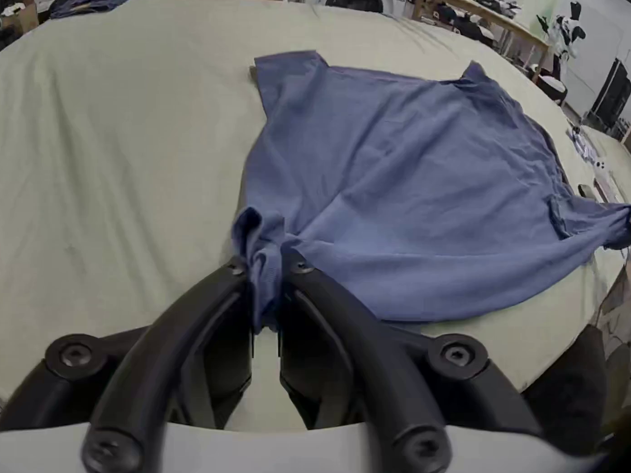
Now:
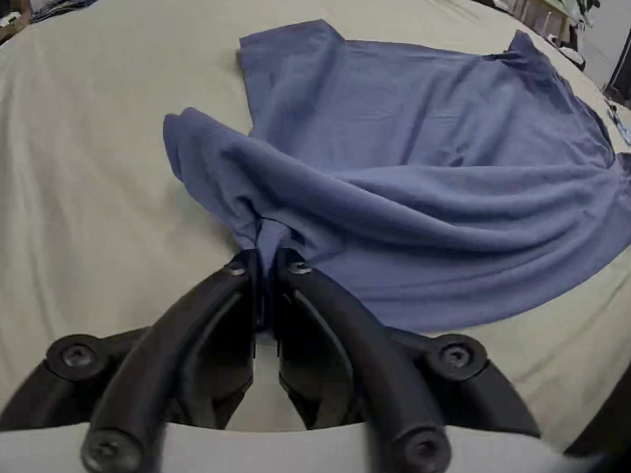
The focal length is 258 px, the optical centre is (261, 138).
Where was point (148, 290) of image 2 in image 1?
[205, 206]
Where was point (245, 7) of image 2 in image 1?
[254, 31]
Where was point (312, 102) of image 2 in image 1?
[305, 107]
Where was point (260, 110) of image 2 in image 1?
[271, 109]
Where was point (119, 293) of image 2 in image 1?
[185, 209]
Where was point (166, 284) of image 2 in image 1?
[217, 203]
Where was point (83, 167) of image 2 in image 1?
[146, 136]
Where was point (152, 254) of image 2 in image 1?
[206, 187]
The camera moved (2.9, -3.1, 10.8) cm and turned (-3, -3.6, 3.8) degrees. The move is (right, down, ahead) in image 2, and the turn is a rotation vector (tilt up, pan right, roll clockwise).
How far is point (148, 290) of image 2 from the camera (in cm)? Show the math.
Same point in image 1: (205, 206)
Lens distortion: too large to triangulate
Depth by eye ≈ 11.6 cm
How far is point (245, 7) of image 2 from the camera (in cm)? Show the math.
Same point in image 1: (254, 31)
Lens distortion: too large to triangulate
Depth by eye ≈ 43.7 cm
